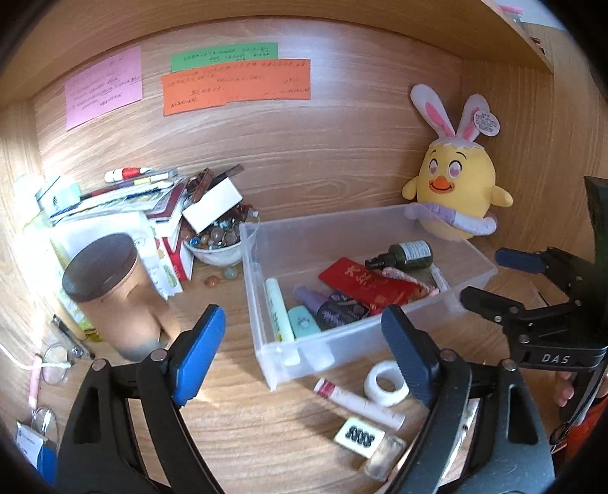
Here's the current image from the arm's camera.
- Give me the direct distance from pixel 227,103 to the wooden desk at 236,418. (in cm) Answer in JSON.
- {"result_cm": 36.1}
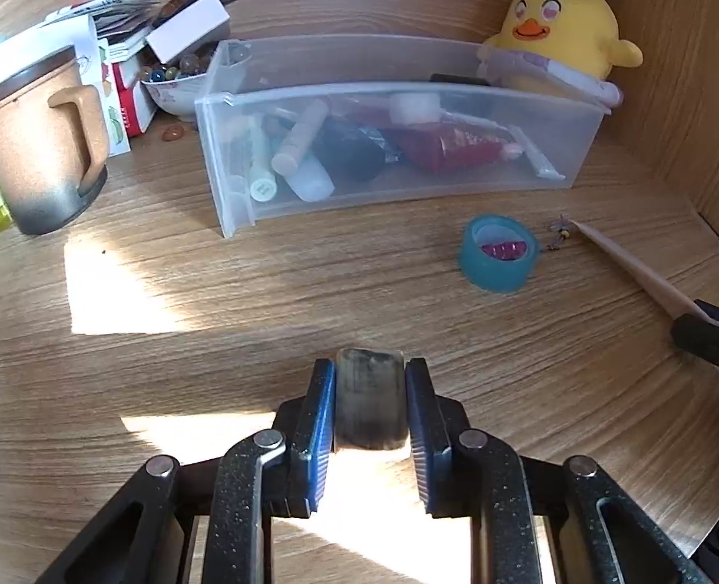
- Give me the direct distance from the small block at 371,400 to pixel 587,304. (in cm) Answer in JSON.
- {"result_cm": 12.9}
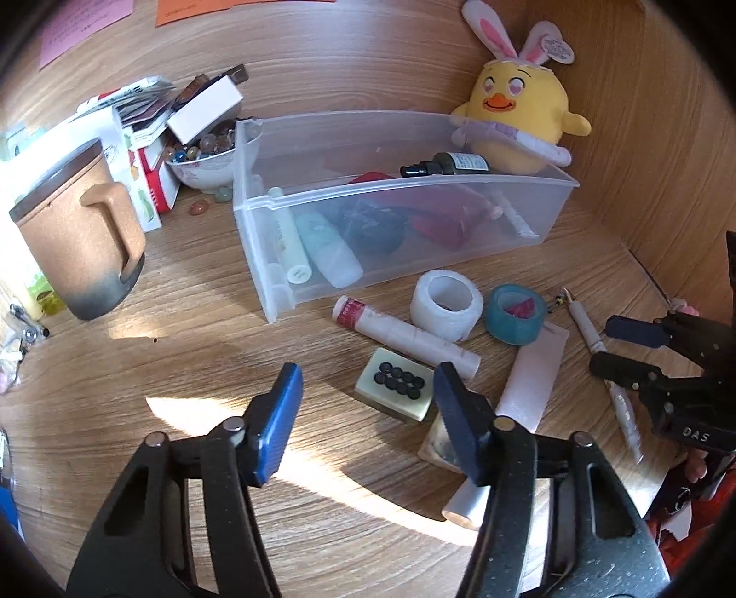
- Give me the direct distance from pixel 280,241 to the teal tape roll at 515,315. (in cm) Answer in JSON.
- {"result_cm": 13.3}
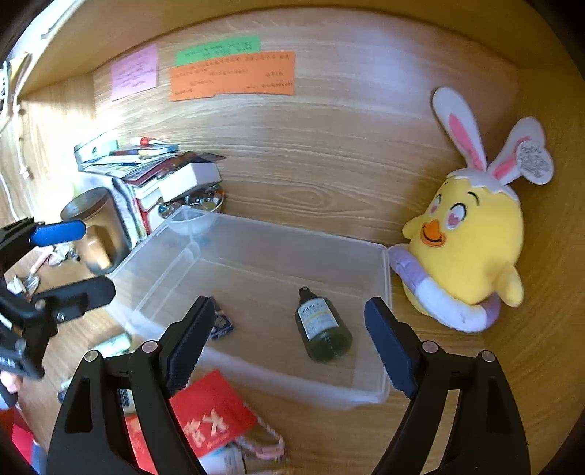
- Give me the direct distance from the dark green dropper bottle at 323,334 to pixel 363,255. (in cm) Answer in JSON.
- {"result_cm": 10.4}
